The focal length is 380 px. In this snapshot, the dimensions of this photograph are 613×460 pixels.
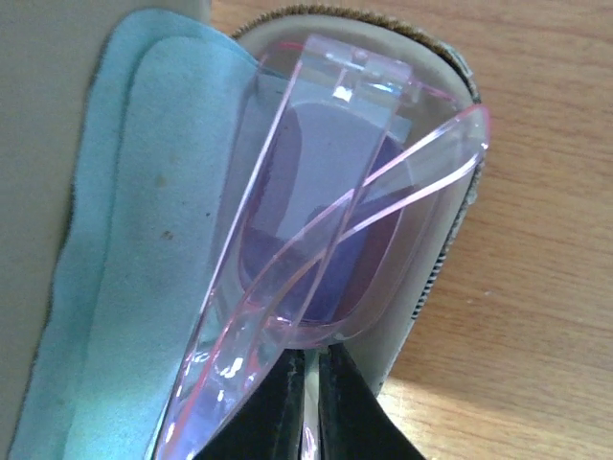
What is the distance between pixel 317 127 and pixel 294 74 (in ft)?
0.05

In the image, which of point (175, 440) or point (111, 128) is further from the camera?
point (175, 440)

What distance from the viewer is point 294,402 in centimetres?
7.1

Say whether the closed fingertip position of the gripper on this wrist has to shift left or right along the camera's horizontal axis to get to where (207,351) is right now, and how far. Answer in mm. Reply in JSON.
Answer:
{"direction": "left", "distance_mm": 27}

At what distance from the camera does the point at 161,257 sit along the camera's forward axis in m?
0.09

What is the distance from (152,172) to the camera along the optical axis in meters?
0.08

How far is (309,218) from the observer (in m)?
0.09

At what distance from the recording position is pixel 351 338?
9.4 centimetres

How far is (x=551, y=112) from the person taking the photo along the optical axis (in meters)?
0.08

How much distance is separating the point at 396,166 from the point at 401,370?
53 millimetres

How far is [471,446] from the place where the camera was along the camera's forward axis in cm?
9.7

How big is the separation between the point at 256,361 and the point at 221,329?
0.01 meters

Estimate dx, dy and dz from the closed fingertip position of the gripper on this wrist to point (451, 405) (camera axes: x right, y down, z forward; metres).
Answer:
(0.036, 0.013, 0.001)

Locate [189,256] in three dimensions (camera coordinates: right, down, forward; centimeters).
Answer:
(-2.8, 0.7, 8.9)

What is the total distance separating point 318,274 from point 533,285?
5.1cm

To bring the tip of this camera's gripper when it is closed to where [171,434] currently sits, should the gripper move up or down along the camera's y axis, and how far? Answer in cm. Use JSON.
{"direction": "down", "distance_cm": 2.3}

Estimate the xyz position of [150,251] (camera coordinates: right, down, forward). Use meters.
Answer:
(-0.035, 0.005, 0.085)

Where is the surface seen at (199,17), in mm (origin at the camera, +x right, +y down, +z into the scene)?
(-27, -53, 93)

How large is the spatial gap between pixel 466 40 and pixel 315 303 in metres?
0.07

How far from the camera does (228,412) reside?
0.10m

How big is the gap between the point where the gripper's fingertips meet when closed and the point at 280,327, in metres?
0.01

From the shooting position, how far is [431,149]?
0.09 meters
